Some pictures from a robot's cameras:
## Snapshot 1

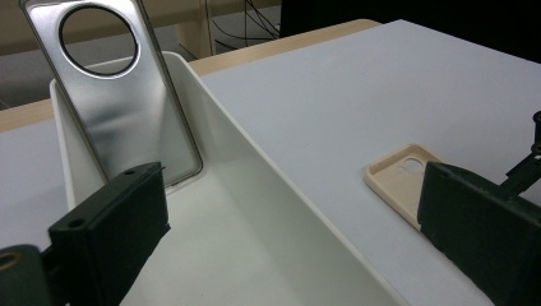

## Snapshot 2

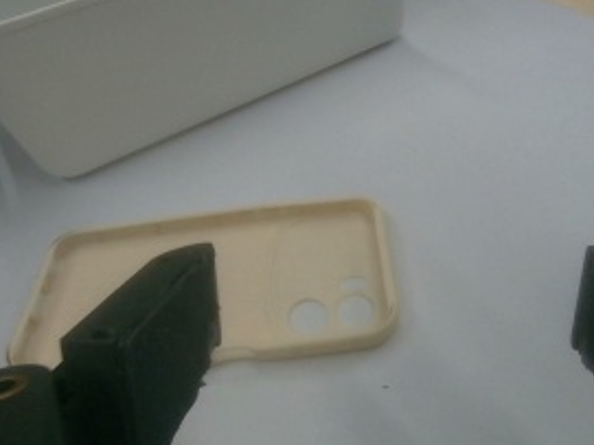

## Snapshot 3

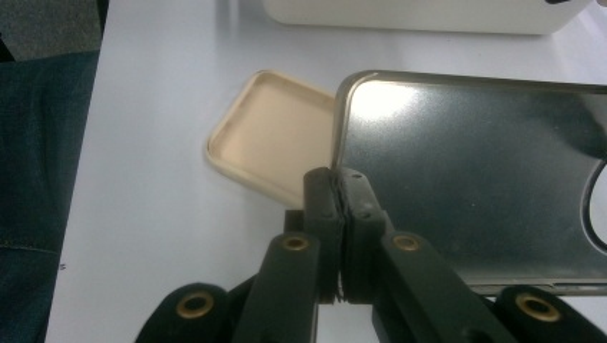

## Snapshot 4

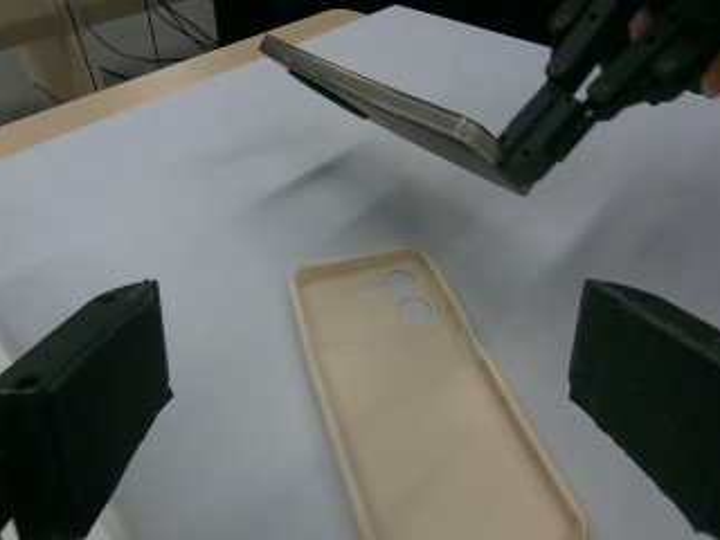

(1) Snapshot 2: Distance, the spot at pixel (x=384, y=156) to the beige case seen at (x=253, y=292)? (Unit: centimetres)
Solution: 10.9 centimeters
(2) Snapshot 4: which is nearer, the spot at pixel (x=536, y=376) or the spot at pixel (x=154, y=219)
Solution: the spot at pixel (x=536, y=376)
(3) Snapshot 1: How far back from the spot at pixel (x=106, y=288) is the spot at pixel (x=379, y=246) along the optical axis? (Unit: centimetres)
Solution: 15.5 centimeters
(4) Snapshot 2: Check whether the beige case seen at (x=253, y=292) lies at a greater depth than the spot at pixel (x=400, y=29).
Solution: nope
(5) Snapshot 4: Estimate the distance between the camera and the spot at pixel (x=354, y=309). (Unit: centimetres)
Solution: 26.4 centimeters
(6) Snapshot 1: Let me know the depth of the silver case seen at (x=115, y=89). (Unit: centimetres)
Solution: 21.5 centimeters
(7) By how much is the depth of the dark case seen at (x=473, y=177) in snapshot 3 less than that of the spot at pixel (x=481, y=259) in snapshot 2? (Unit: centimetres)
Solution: 8.7 centimeters
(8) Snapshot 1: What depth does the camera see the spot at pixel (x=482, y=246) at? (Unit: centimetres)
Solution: 6.8 centimeters
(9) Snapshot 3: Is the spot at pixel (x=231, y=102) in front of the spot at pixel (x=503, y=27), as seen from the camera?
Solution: yep
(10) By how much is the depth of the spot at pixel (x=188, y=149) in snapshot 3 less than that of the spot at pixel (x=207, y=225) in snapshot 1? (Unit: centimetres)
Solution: 3.3 centimeters
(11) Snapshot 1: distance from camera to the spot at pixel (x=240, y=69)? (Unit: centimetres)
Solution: 43.1 centimeters
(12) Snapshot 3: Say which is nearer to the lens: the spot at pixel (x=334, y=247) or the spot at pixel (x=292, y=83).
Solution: the spot at pixel (x=334, y=247)
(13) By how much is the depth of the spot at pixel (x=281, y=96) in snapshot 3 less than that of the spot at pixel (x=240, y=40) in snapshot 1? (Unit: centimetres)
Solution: 189.3 centimeters
